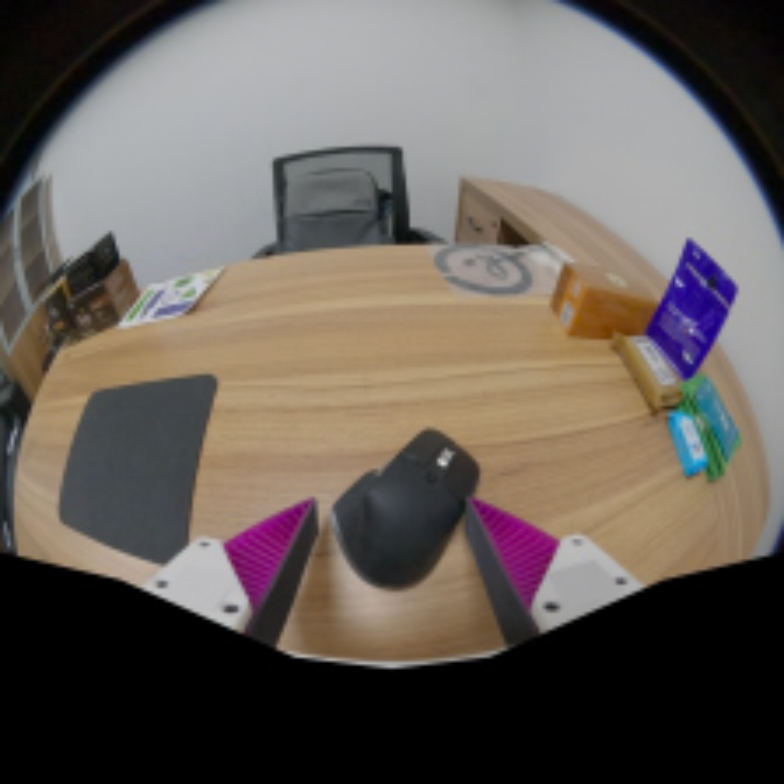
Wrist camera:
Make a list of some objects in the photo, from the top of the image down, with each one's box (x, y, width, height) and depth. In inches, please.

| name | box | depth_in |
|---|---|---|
| black office chair | [256, 147, 185, 112] | 28.8 |
| orange cardboard box | [550, 262, 108, 78] | 11.9 |
| white printed booklet | [119, 266, 105, 63] | 16.2 |
| black computer mouse | [332, 430, 148, 158] | 6.6 |

